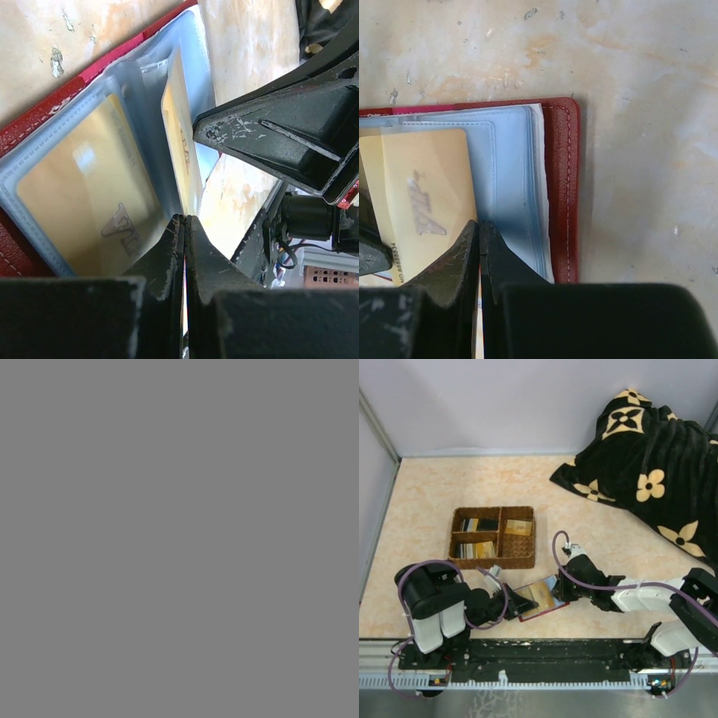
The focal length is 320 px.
[request] Which is at a greater distance from the camera, the card holder located at x=561, y=187 or pixel x=693, y=61?
[reply] the card holder located at x=561, y=187
[request] How far away from the viewer does pixel x=481, y=49 sit?
[reply] 142 millimeters
[request] Depth comparison between pixel x=403, y=54 and pixel x=716, y=277: which is farther?
[reply] pixel x=403, y=54
[request] Work out how far pixel x=679, y=111 is from the camera's viewpoint.
[reply] 118 millimeters
[request] depth from camera for pixel x=605, y=40
[reply] 123 millimeters
[request] How far away does pixel x=713, y=158 sit from the point where this was shot?
[reply] 117 millimeters
